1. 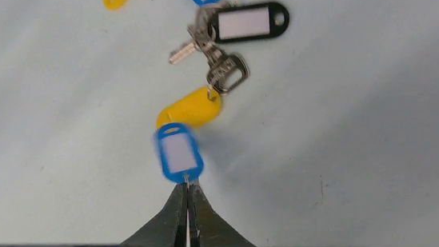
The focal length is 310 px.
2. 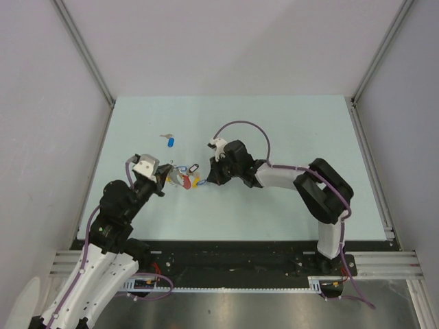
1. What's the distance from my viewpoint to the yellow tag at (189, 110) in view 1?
Approximately 20.3 centimeters.
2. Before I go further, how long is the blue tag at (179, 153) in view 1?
Approximately 3.5 centimeters.
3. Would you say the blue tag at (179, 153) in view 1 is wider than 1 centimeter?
Yep.
